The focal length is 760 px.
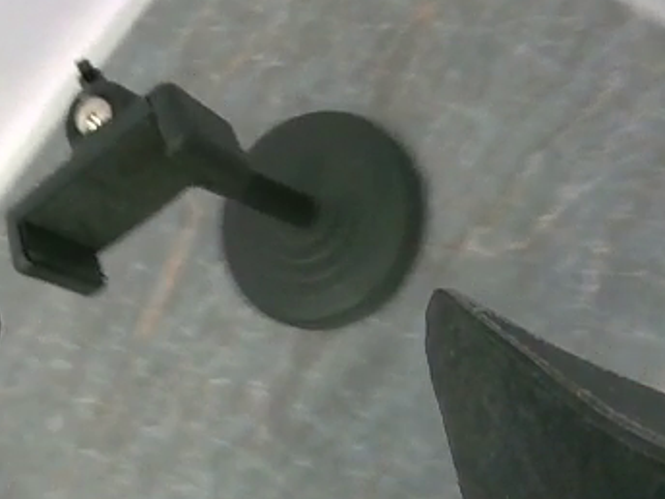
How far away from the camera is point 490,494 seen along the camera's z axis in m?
0.123

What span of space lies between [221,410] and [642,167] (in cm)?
23.2

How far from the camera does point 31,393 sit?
462mm

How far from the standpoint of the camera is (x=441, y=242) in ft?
1.199

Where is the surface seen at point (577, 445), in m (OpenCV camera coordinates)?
(0.028, 0.023, 0.095)

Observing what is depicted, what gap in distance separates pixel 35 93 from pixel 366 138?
26.6cm

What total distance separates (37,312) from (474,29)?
1.032 feet

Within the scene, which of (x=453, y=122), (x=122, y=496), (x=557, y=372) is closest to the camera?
(x=557, y=372)

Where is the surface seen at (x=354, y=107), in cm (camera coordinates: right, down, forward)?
(1.1, -7.5, 39.9)

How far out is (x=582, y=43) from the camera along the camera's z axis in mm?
354

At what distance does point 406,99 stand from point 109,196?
20.3 centimetres

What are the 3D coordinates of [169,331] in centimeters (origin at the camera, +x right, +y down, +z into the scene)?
(-9.3, 4.7, 42.5)

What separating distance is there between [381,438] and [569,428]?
0.274m

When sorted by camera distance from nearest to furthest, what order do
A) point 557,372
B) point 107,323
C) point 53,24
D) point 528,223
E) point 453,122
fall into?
1. point 557,372
2. point 528,223
3. point 453,122
4. point 107,323
5. point 53,24

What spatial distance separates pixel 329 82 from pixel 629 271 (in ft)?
0.575

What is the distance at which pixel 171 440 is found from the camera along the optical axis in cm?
41.1

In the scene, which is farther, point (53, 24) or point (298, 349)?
point (53, 24)

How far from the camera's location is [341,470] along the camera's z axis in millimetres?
367

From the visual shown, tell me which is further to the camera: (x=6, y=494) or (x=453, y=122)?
(x=6, y=494)

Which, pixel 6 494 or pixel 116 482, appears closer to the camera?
pixel 116 482

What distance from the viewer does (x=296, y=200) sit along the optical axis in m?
0.359

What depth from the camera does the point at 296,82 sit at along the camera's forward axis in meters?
0.418

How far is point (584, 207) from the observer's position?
341 mm
